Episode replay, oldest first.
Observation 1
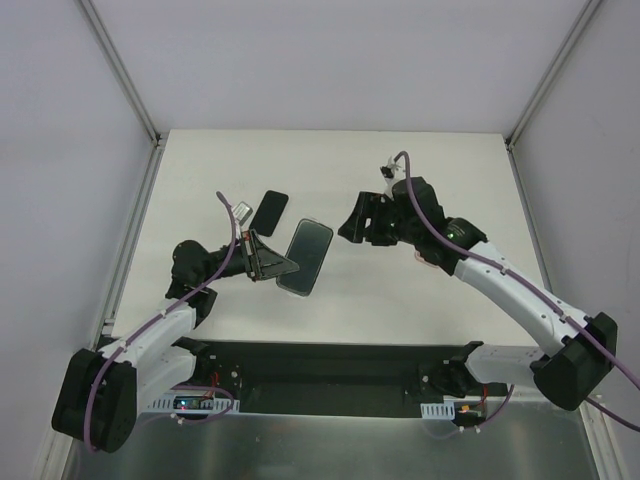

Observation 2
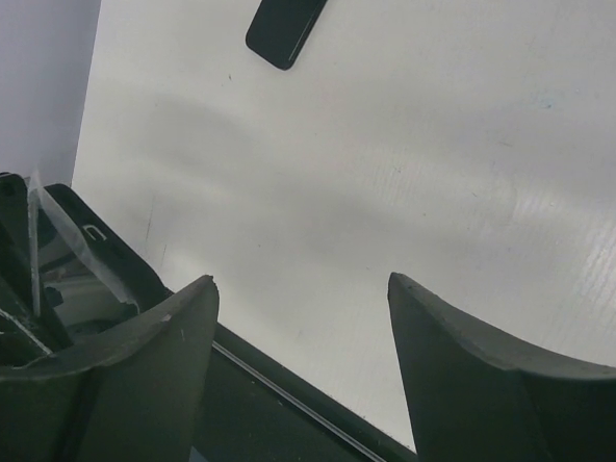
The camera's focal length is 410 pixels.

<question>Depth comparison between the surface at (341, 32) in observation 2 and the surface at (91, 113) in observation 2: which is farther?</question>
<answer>the surface at (91, 113) in observation 2</answer>
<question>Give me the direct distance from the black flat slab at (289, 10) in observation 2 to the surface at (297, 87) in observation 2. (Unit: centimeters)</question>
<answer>7 centimeters</answer>
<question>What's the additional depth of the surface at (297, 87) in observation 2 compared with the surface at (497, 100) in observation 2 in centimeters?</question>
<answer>10 centimeters</answer>
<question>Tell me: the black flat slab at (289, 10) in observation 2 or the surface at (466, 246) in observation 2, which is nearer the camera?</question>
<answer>the surface at (466, 246) in observation 2</answer>
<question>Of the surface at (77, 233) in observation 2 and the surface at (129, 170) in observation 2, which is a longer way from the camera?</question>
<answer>the surface at (129, 170) in observation 2</answer>
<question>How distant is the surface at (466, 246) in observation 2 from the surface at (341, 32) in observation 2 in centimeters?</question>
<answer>22 centimeters</answer>
